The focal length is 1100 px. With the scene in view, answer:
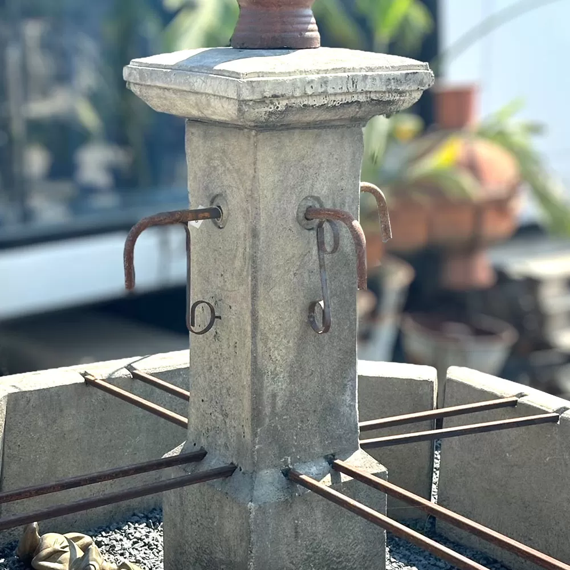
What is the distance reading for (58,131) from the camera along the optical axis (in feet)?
31.2

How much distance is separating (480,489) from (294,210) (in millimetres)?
1471

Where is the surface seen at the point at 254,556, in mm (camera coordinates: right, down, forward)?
(-90, 799, 3230)

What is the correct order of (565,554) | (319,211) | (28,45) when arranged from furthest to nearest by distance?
1. (28,45)
2. (565,554)
3. (319,211)

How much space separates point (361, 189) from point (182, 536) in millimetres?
1253

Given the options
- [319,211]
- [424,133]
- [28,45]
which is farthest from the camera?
[424,133]

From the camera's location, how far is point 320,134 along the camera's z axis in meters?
3.19

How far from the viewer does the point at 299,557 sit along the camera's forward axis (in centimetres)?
334

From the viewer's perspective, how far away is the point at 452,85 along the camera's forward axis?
10.3m

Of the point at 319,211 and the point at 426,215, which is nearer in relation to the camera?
the point at 319,211

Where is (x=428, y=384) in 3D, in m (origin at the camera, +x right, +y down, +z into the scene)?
(0.56, 0.38, 4.23)

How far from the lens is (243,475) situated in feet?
10.9

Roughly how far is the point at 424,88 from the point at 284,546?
4.73 feet

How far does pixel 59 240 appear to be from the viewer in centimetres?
953

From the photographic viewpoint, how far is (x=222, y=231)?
327 centimetres

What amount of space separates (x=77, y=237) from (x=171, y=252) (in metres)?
0.94

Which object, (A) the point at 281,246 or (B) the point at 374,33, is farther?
(B) the point at 374,33

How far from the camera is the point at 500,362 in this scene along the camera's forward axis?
31.6 ft

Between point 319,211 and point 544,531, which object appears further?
point 544,531

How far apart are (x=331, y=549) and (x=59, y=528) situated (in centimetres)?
122

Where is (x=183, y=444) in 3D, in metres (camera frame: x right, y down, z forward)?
(-0.33, 0.52, 3.60)

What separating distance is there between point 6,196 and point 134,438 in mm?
5476

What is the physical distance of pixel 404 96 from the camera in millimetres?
3186
